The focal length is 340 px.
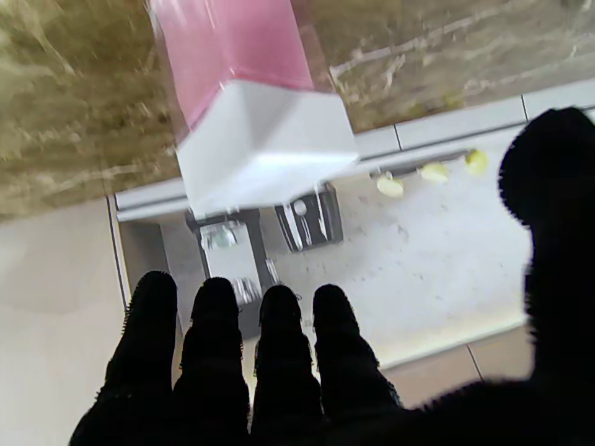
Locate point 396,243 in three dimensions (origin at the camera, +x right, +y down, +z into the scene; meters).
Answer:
(0.170, 0.034, 0.586)

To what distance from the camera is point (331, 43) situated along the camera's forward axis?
11.24 inches

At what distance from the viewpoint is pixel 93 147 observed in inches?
12.99

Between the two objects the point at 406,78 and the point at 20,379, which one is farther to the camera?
the point at 20,379

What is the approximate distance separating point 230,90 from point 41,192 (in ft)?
1.259

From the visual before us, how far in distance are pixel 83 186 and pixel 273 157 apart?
0.383m

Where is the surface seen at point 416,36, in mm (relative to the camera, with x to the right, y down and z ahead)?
(110, -171, 312)

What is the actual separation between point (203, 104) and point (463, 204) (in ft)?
1.889

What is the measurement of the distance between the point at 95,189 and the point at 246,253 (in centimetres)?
23.7

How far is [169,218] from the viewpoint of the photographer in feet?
1.814

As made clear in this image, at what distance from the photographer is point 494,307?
573mm

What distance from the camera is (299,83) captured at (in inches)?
5.43

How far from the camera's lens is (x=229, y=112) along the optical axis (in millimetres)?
122

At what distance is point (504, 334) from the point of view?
0.561m

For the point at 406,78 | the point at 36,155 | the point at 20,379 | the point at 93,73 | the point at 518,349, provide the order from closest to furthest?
the point at 93,73, the point at 36,155, the point at 406,78, the point at 20,379, the point at 518,349

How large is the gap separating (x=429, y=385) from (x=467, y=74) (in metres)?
0.449

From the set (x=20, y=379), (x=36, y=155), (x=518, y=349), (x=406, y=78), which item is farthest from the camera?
(x=518, y=349)

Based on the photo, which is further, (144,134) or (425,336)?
(425,336)

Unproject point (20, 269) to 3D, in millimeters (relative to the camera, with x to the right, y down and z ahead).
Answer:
(-402, 68, 479)

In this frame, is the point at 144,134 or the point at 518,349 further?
the point at 518,349

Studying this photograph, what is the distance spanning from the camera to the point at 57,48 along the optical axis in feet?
0.683

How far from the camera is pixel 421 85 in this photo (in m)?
0.405

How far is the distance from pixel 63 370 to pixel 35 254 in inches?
6.75
